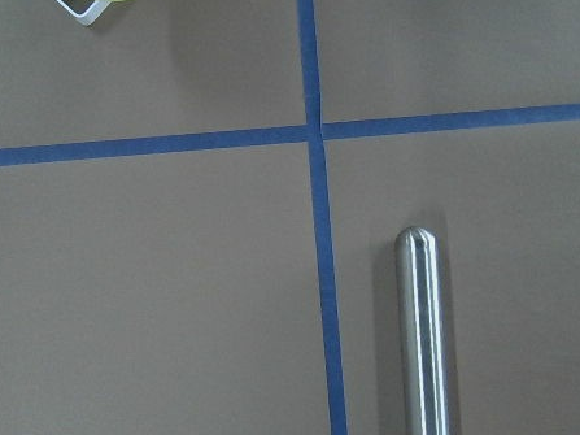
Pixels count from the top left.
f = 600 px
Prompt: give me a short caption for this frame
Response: Metal rod on taped grey surface

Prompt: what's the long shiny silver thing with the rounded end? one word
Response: Rod

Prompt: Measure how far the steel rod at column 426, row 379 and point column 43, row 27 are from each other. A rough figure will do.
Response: 12 inches

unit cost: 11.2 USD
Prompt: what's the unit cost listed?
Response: 11.2 USD

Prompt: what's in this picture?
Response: A shiny round-ended metal rod lies on a grey surface marked with crossing blue lines, with part of a white and yellowish object at the top left edge.

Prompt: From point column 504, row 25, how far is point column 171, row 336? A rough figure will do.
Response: 11 inches

